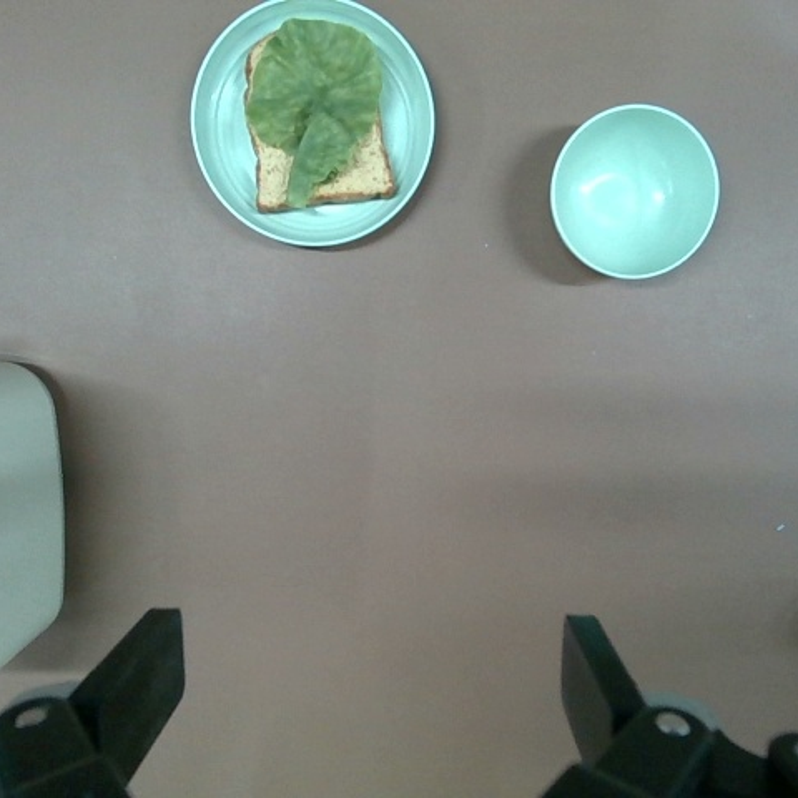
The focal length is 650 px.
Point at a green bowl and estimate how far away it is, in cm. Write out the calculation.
Location: (635, 175)
Opposite edges: (635, 105), (635, 278)
Span in the image = 278 - 105 = 173 px
Real span ≈ 13.6 cm
Depth = focal length × real span / span in the image = 650 × 13.6 / 173 = 51.1 cm
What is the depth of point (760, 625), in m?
0.613
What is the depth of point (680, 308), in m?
0.574
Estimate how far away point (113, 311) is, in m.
0.563
